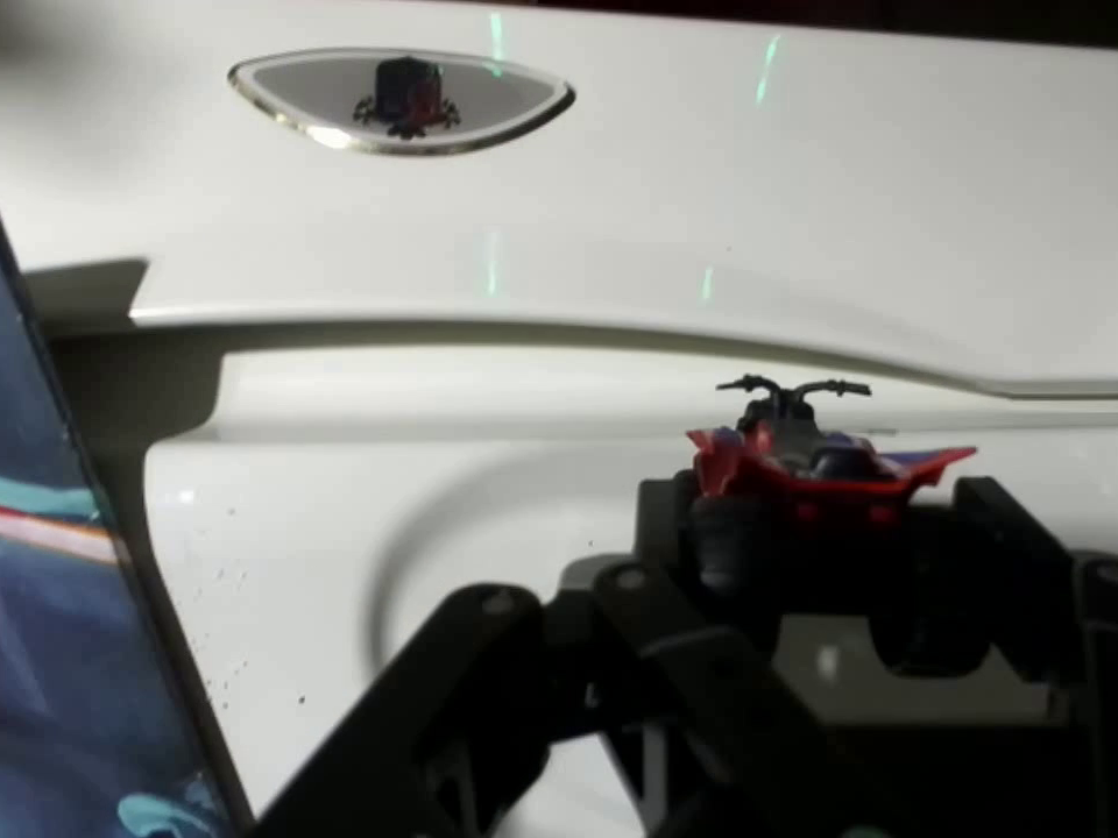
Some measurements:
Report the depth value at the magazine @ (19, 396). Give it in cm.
The magazine @ (19, 396) sits about 19.0 cm away.
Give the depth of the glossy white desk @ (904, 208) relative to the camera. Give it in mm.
The glossy white desk @ (904, 208) sits about 260 mm away.
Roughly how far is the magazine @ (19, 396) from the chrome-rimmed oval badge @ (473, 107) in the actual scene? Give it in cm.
About 13.5 cm, straight-line.
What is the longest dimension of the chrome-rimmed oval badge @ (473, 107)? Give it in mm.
I'd put the chrome-rimmed oval badge @ (473, 107) at 90 mm.
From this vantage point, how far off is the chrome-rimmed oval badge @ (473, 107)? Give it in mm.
247 mm from the camera.
